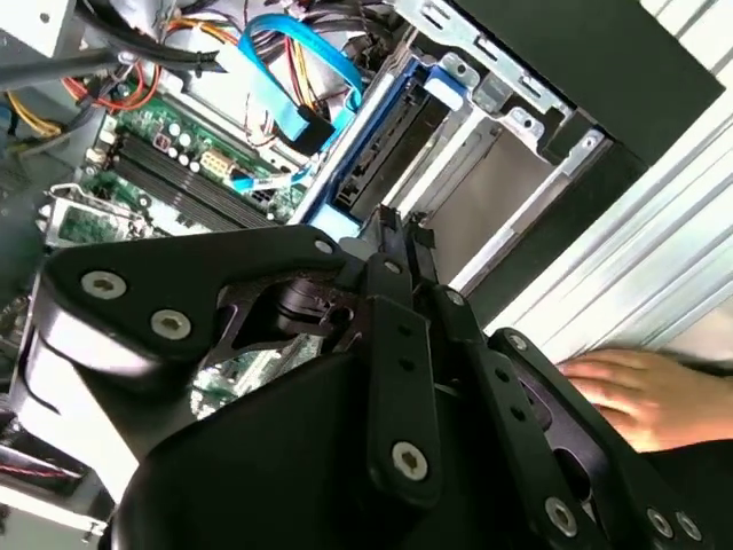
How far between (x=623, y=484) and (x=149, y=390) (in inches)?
3.46

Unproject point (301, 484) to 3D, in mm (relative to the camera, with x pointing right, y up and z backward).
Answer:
(-9, -29, -62)

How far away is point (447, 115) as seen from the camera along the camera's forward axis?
19.0 cm

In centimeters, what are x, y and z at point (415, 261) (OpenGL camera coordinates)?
(1.6, 0.3, -14.2)

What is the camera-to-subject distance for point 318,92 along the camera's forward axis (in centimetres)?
32.4

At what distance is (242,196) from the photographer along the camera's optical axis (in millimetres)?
352

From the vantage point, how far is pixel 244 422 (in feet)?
0.22

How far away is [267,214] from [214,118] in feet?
0.26

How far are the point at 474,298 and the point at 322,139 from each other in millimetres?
104

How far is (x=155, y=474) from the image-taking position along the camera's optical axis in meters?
0.06

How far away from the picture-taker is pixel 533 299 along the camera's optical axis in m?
0.41

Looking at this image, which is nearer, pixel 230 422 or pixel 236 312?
pixel 230 422

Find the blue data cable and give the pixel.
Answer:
(291,63)

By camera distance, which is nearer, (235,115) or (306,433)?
(306,433)

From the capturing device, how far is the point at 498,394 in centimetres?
8.8

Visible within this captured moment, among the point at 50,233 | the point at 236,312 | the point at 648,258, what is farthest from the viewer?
the point at 648,258

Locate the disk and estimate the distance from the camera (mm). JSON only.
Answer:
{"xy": [385, 155], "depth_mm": 200}

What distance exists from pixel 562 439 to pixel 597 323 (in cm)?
36.2

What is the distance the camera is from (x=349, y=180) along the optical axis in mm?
206
